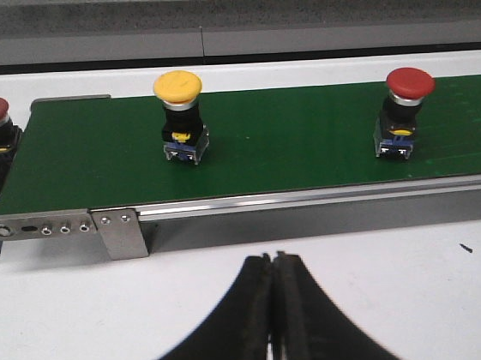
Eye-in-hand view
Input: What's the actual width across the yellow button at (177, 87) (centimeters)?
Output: 3.6 cm
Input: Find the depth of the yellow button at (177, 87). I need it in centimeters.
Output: 32.2 cm
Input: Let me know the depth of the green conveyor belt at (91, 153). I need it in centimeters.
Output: 37.7 cm
